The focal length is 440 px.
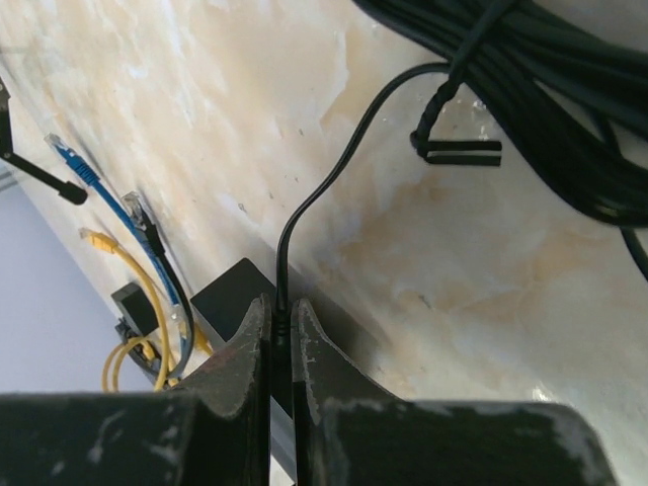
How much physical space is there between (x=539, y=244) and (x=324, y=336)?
0.05 metres

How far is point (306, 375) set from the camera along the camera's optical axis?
0.270ft

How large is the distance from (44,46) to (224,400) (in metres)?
0.27

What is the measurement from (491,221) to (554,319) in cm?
2.6

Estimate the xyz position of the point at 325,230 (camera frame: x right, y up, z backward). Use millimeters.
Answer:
(0, 4, -142)

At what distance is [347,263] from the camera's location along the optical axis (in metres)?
0.14

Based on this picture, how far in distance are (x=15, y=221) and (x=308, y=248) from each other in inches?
35.07

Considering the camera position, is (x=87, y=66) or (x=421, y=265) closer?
(x=421, y=265)

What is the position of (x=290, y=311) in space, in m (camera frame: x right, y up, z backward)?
(-0.010, -0.020, -0.128)

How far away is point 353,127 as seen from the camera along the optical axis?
109 millimetres

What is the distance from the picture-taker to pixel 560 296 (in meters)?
0.09

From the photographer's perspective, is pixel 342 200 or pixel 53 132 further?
pixel 53 132

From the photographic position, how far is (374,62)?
0.310 ft

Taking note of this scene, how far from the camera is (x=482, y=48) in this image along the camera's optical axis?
7.3cm

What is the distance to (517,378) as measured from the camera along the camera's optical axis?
0.12 meters

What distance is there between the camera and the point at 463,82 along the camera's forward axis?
0.262 ft

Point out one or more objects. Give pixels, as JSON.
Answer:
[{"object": "thin black cable", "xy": [304, 208]}]

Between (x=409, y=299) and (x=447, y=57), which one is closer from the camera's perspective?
(x=447, y=57)
